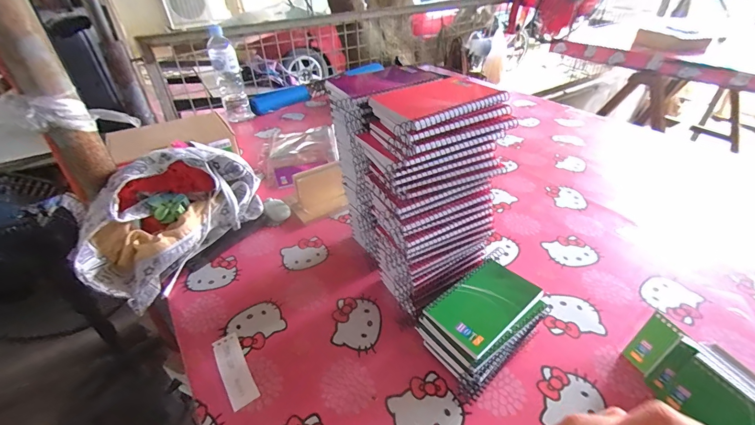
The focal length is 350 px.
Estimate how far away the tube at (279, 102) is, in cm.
119.4
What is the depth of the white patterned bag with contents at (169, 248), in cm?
60.8
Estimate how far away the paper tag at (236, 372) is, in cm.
44.2
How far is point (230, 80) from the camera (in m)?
1.02
